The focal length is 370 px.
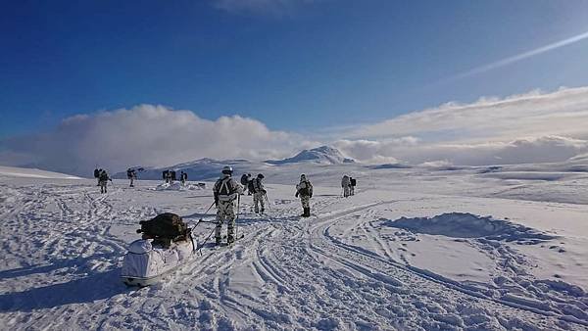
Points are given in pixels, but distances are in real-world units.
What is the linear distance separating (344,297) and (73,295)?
5.28 m

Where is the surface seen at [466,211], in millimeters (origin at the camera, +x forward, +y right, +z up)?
(19703, 9200, -2424)

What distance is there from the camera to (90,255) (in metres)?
10.3

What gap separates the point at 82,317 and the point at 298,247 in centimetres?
630

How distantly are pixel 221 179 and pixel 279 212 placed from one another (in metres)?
8.70

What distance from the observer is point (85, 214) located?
1811cm

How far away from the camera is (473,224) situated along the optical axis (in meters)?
14.3

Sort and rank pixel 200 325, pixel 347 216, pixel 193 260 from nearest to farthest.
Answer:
1. pixel 200 325
2. pixel 193 260
3. pixel 347 216

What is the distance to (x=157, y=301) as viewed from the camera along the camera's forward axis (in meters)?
6.90

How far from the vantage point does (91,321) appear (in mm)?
6066

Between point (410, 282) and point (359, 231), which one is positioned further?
point (359, 231)

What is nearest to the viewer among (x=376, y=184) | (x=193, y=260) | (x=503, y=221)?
(x=193, y=260)

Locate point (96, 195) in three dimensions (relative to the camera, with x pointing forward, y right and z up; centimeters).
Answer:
(2811, -1498, -227)

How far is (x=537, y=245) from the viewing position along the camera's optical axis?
10852mm

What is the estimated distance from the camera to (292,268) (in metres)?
8.92

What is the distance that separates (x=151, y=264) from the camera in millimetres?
7590

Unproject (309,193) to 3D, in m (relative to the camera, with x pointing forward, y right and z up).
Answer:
(18.80, 0.77, -1.42)

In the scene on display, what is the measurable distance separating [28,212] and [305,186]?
1411 centimetres

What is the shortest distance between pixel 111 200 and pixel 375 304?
2285 cm

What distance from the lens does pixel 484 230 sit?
13.6 m

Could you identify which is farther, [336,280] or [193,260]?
[193,260]

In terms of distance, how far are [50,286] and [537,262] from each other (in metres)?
11.1

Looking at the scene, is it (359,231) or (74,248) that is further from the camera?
(359,231)
